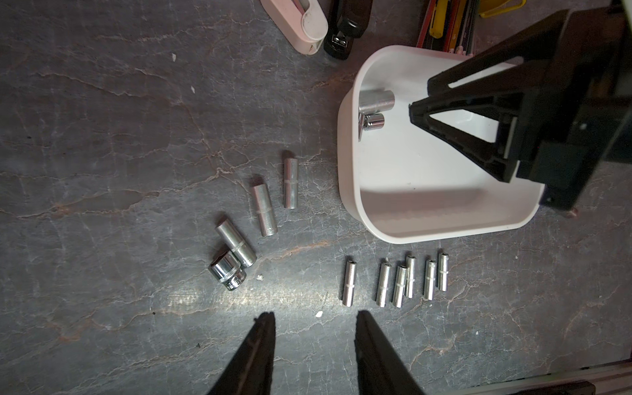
<question>In this image, which is closer: pixel (528, 20) or pixel (104, 256)?</question>
<answer>pixel (104, 256)</answer>
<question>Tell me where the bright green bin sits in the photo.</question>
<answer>The bin is white rather than bright green, and it sits in the upper right part of the photo.</answer>
<question>Can you tell me which is farther away, pixel (540, 111) or pixel (205, 177)?</question>
<answer>pixel (205, 177)</answer>
<question>Between the grey table located at (102, 171) and pixel (494, 48), which is further from where the shot was taken?</question>
<answer>grey table located at (102, 171)</answer>
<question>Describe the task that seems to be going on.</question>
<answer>Small metal socket-like pieces seem to be getting sorted or moved between the surface and a container.</answer>
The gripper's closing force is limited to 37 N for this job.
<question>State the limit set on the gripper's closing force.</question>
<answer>The closing force is limited to 37 N.</answer>
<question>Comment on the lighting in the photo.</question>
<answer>The lighting is fairly dim overall, with a soft glare reflecting off the lower part of the surface.</answer>
